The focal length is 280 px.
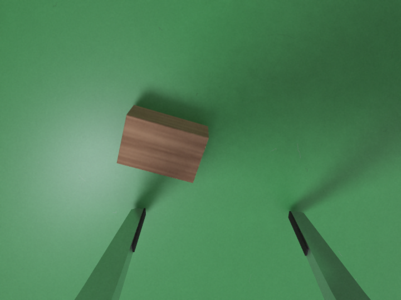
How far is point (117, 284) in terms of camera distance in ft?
0.367

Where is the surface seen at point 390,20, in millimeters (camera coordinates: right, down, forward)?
(82, -56, 120)

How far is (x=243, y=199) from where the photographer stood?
16.0cm

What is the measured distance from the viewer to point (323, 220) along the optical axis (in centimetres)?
16.7

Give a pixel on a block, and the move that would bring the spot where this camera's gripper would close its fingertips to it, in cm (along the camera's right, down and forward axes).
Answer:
(162,144), offset (-2.7, -3.9, -3.4)

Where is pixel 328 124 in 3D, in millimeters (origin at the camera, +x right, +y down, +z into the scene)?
(64, -13, 140)

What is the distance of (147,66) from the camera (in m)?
0.128

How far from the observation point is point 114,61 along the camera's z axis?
0.127 meters

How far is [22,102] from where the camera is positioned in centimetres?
13.5

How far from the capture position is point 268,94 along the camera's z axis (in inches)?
5.26

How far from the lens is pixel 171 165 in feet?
0.435
